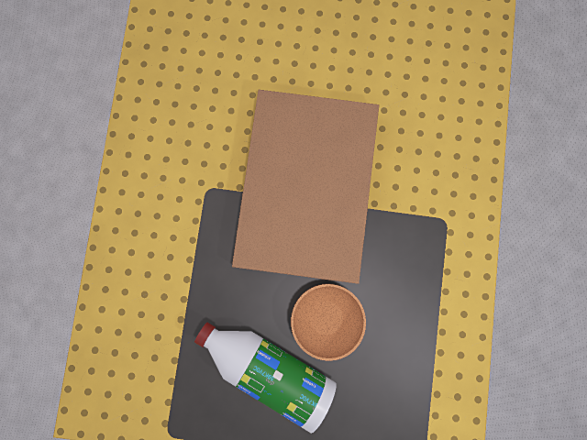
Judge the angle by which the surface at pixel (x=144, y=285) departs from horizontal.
0°

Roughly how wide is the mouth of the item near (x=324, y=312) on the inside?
9.2 cm

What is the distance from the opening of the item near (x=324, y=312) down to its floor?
3.9 cm

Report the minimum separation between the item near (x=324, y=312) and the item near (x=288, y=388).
1.5 cm

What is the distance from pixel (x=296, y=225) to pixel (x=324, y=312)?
13.0 cm

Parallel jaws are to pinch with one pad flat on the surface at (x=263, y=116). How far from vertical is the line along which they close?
0°

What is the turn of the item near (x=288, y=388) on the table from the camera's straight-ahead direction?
57°

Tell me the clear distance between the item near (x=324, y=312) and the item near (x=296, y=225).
0.5 cm

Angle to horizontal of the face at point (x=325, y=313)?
0°

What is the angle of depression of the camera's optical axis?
84°

